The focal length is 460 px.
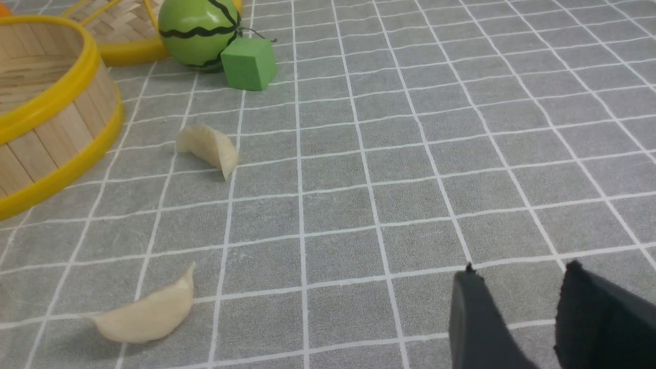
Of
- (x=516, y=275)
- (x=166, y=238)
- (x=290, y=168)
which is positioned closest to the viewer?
(x=516, y=275)

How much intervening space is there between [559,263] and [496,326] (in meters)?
0.194

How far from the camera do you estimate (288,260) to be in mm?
278

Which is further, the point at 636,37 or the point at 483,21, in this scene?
the point at 483,21

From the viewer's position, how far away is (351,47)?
0.468m

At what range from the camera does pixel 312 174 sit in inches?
13.13

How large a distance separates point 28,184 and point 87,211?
1.83 inches

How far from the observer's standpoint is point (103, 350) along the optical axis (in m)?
0.247

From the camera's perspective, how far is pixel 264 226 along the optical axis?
30.1 cm

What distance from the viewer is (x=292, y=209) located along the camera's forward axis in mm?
309

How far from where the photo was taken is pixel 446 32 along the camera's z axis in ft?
1.551

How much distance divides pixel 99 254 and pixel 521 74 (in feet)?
1.168

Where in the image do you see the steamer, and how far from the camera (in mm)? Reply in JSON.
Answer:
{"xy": [51, 132], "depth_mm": 327}

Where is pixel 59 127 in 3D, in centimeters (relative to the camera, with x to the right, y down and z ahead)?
(-19.7, -4.6, 33.1)

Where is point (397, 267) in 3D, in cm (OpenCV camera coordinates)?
(3.5, 4.2, 26.7)

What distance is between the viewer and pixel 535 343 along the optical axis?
0.227 meters

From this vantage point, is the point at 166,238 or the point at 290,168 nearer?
the point at 166,238

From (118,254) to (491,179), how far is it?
247 millimetres
